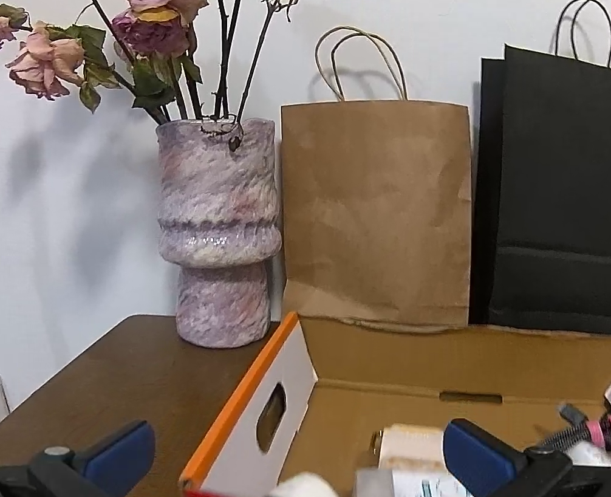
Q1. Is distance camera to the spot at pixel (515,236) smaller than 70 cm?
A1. Yes

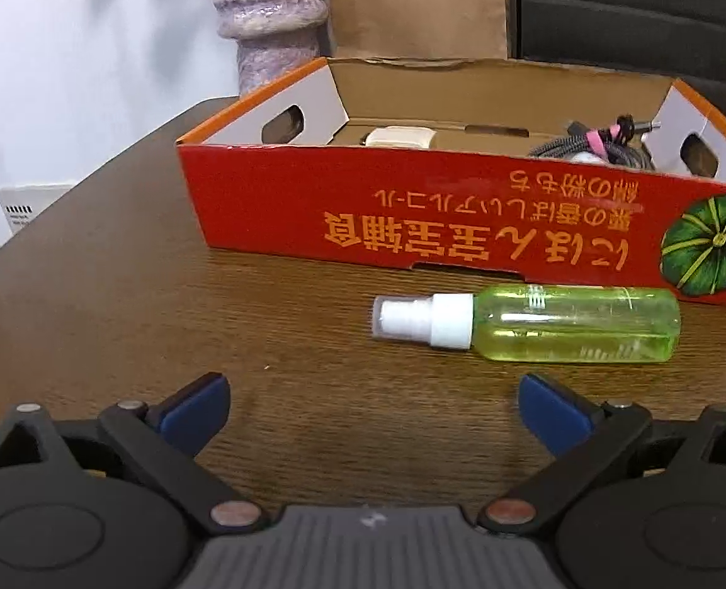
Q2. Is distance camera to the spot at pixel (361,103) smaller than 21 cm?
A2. No

